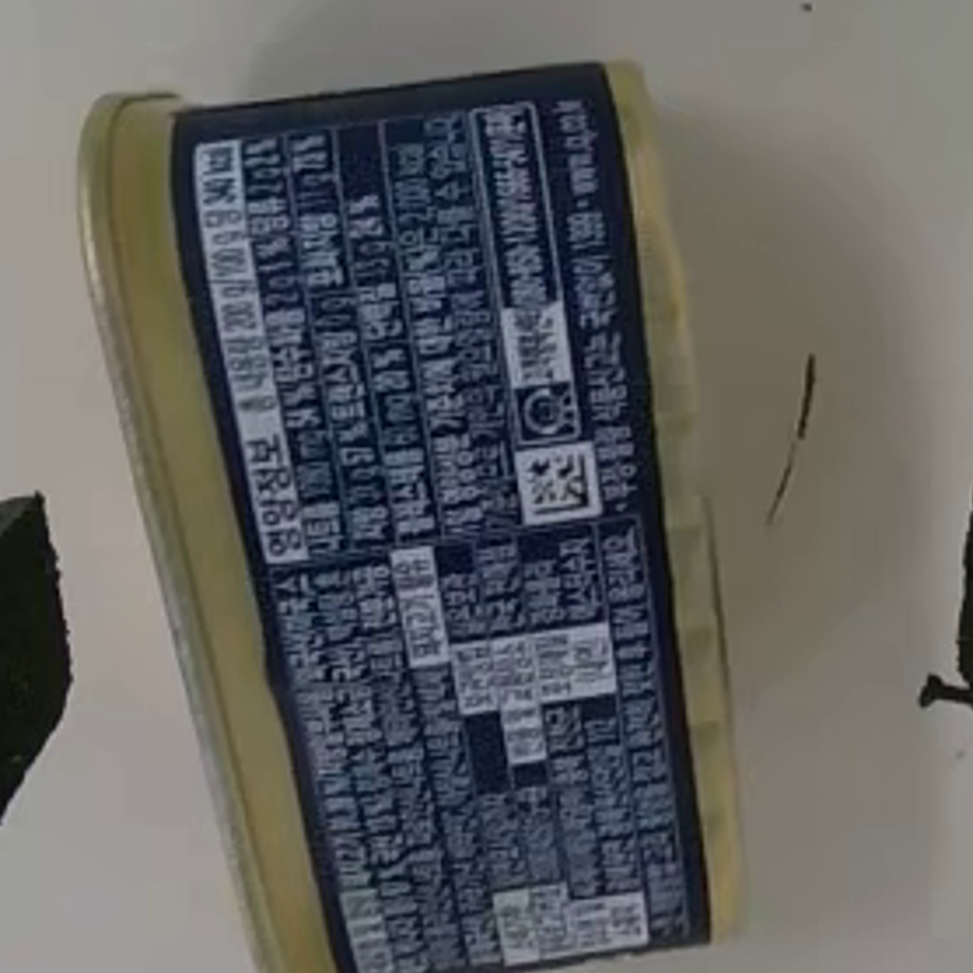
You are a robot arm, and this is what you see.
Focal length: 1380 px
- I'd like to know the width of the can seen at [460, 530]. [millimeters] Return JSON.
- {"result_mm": 50}
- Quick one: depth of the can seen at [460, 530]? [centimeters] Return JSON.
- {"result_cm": 12.7}
